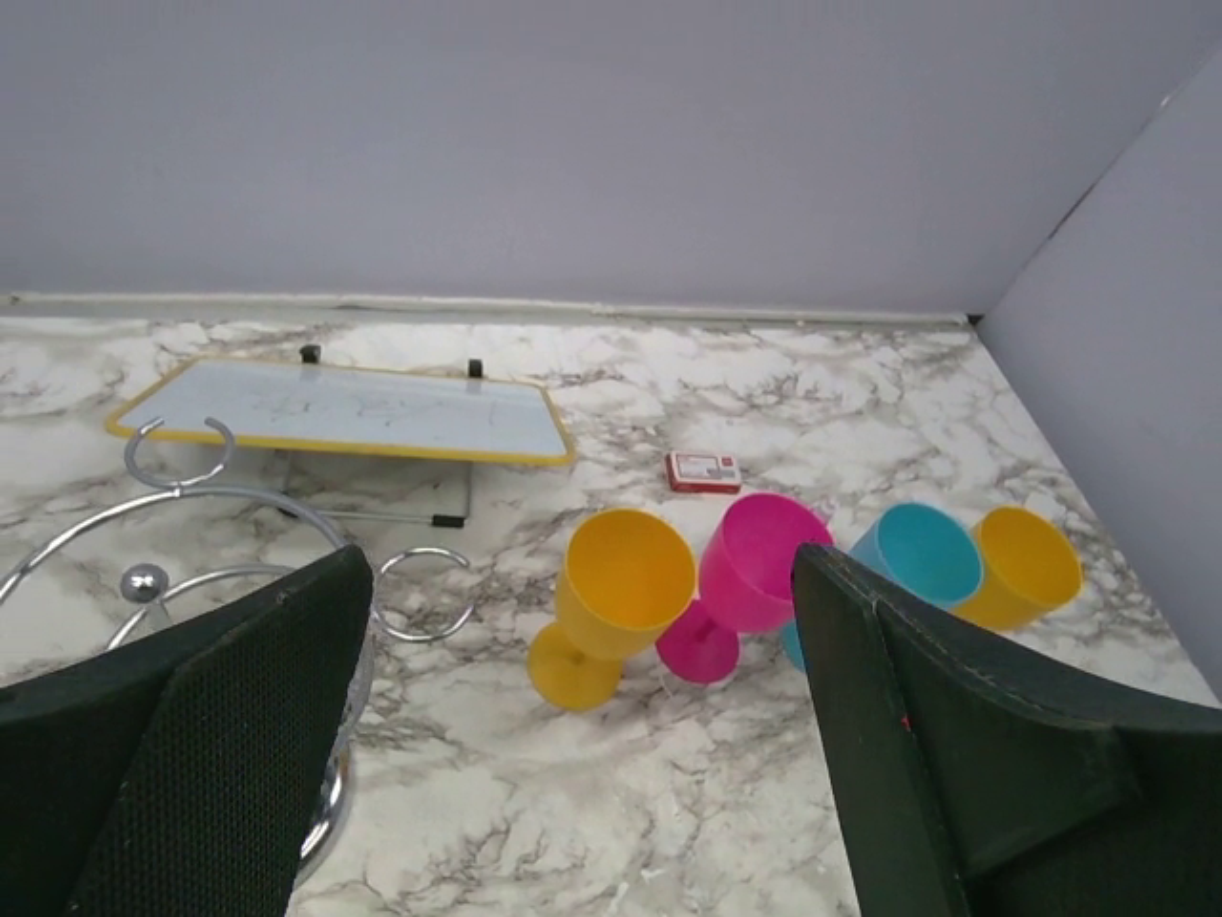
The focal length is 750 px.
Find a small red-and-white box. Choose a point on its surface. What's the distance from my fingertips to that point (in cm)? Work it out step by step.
Where the fingertips would meet: pixel (581, 562), depth: about 14.9 cm
Small red-and-white box: pixel (694, 472), depth: about 71.2 cm
Forward = object depth - fingertip depth = 71.2 - 14.9 = 56.3 cm
Right of the fingertips: about 7.9 cm
Down from the fingertips: about -1.5 cm
Straight-line distance = sqrt(forward^2 + right^2 + down^2) = sqrt(56.3^2 + 7.9^2 + (-1.5)^2) = 56.9 cm
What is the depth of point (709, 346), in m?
0.844
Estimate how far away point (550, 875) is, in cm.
49.6
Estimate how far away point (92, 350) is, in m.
0.638
